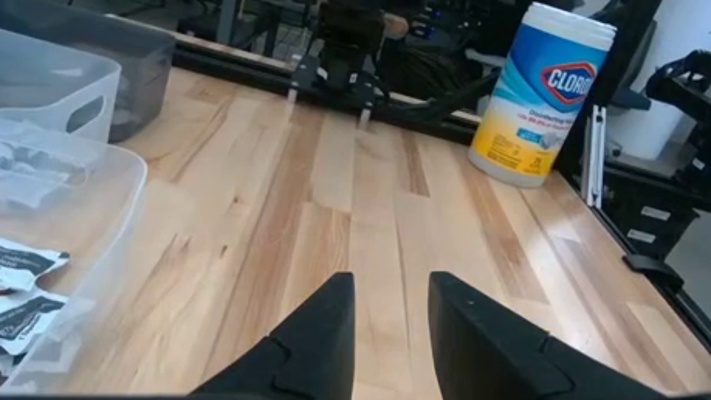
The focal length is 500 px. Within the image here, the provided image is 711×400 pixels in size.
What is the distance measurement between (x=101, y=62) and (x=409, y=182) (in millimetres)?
330

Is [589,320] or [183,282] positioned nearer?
[183,282]

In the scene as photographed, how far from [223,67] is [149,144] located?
10.62 inches

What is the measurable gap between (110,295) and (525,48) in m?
0.526

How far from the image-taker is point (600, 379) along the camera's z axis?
0.204 feet

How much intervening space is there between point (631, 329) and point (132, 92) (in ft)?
1.606

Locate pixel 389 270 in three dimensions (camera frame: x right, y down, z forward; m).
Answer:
(0.027, 0.057, 0.405)

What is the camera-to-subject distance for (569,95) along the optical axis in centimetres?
60.2

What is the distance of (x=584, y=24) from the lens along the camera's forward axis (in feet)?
1.897

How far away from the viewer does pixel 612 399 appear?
5.7 cm

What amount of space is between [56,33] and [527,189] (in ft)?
1.947

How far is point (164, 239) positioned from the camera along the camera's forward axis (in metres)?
0.359

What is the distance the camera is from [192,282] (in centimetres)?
32.8

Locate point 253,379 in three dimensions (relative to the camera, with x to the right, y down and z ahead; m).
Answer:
(-0.013, 0.022, 0.061)

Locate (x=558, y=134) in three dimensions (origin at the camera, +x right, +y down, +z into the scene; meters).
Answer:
(0.253, -0.082, 0.630)

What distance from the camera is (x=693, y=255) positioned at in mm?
2783

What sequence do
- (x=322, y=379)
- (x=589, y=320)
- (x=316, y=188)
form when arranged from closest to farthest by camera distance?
(x=322, y=379) → (x=589, y=320) → (x=316, y=188)

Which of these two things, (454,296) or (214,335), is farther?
(214,335)

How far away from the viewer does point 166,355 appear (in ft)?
0.886

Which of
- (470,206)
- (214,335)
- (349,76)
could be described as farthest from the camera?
(349,76)

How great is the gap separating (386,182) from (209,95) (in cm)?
26.3

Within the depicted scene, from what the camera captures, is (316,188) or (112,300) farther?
(316,188)

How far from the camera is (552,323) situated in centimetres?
40.2
